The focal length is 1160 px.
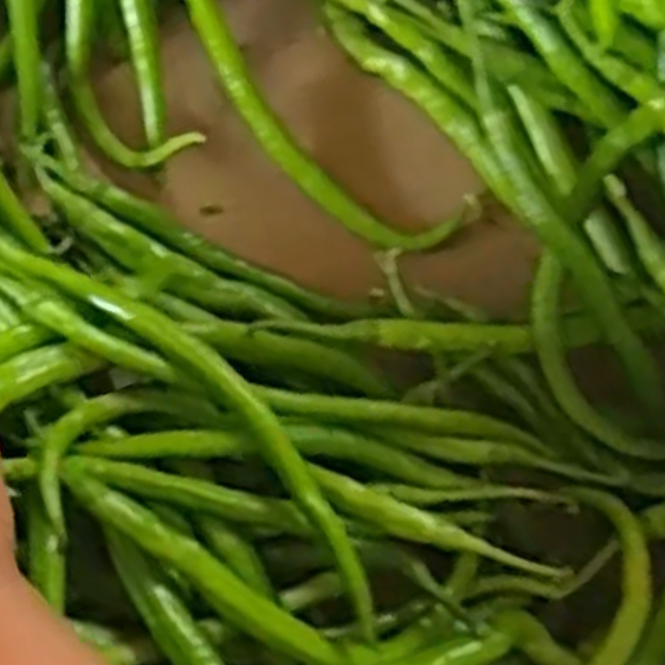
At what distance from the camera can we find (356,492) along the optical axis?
51.8cm

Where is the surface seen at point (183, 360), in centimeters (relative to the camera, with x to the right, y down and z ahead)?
(-6.6, 1.2, 51.5)

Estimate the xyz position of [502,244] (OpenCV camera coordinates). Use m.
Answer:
(0.087, -0.046, 0.611)

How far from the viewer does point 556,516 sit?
0.583 metres

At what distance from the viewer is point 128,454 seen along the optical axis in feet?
1.676

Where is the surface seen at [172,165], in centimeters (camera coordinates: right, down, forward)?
(-8.4, -8.8, 60.0)

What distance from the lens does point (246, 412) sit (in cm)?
50.9

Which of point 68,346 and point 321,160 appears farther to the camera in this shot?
point 321,160

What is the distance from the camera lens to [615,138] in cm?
54.4

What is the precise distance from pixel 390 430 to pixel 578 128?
0.201 meters

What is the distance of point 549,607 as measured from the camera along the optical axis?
57.3 centimetres

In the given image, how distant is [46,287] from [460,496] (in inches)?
8.20

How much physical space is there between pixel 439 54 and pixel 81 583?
1.041 feet

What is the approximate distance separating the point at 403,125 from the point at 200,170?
0.368 ft

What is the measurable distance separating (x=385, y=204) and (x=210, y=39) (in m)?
0.133

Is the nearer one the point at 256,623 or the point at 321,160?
the point at 256,623

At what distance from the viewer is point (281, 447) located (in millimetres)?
501

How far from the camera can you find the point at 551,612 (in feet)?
1.878

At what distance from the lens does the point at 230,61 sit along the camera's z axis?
22.69 inches

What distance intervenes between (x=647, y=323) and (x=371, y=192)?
157 mm
